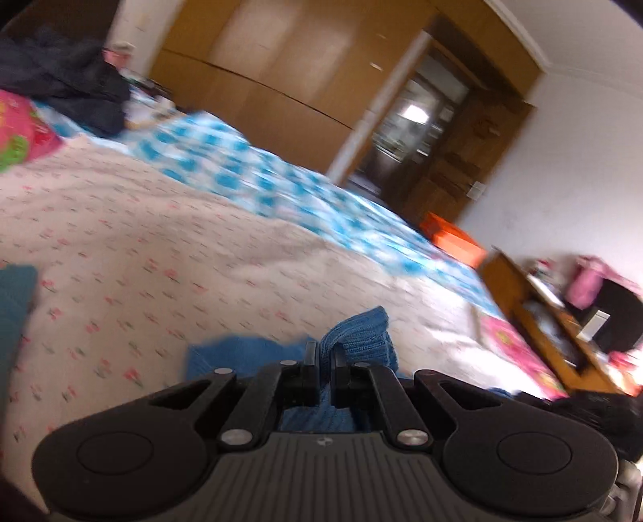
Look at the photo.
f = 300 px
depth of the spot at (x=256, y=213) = 0.618 metres
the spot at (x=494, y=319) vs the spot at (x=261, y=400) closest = the spot at (x=261, y=400)
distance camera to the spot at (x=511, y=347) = 0.805 metres
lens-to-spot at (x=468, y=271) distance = 1.205 metres
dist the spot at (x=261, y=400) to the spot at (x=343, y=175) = 2.698 metres
